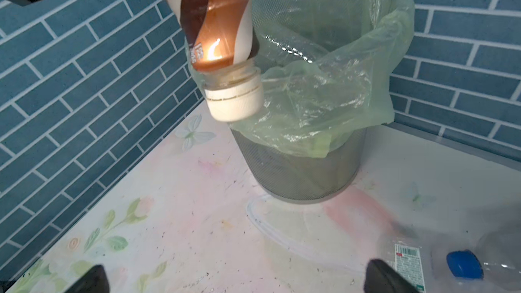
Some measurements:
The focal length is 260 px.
**Question:** Is the brown plastic bottle at (208, 1) beyond where the jaws end up after a 4 cm advance along their pointing direction? (Y/N)
**Answer:** Y

**Question:** How much reach is still needed along the approach axis to get level with the blue cap at (462, 265)? Give it in centimeters.
**Answer:** 14.7 cm

**Question:** Along the gripper's forward direction, how far do the fingertips have left to the bin at (330, 17)? Give it in centimeters.
**Answer:** 38.6 cm

**Question:** Sideways adjustment for the blue cap at (462, 265)? Give it in centimeters.
**Answer:** right by 28.1 cm

**Question:** Is the bin at (330, 17) further left than the gripper is? (Y/N)
**Answer:** N

**Question:** Relative to the gripper, how far over to the left or right is the brown plastic bottle at (208, 1)? Give it in centimeters.
**Answer:** left by 0.9 cm

